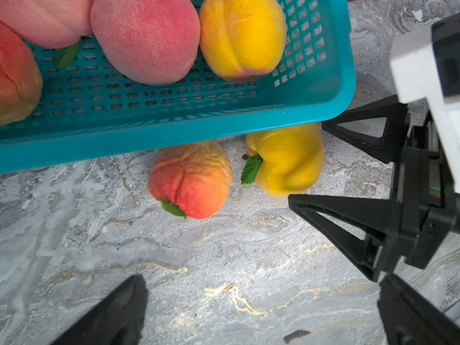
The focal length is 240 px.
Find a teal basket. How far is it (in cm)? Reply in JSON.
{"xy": [99, 114], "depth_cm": 22.5}
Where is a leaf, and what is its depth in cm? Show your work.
Pixel: (250, 172)
Opposite edges: (246, 184), (256, 154)
Apparent span = sqrt((256 - 246)^2 + (184 - 154)^2) = 32 px
Real span ≈ 2.9 cm
Distance from the camera = focal length * real span / apparent span = 240 * 2.9 / 32 = 21.8 cm
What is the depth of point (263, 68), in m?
0.22
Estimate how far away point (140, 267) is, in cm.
23.1
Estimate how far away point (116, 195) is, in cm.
22.8
